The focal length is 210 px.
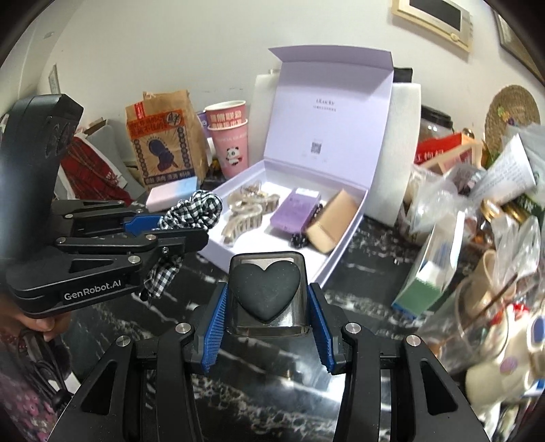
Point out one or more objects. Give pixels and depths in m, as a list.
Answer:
- black heart (267,289): 0.098 m

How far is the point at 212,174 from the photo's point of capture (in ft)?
1.685

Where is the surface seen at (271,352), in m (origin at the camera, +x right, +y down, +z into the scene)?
(0.004, 0.136, 0.208)

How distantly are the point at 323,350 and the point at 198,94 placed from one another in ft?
2.688

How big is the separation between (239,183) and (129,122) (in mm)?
295

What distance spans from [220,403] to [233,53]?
31.80 inches

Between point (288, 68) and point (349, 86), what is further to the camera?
point (288, 68)

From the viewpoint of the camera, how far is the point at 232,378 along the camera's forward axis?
187 mm

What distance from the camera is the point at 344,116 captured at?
11.94 inches

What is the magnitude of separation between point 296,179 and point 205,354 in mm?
374

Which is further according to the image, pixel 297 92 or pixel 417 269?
pixel 297 92

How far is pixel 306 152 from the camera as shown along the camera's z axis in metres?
0.365

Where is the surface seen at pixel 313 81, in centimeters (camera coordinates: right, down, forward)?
(8.4, -28.2, 31.1)

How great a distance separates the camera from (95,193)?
2.339 ft

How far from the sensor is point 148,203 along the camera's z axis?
393 millimetres

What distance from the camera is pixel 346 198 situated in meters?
0.320

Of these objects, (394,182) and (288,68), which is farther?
(288,68)

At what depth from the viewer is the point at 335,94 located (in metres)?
0.298
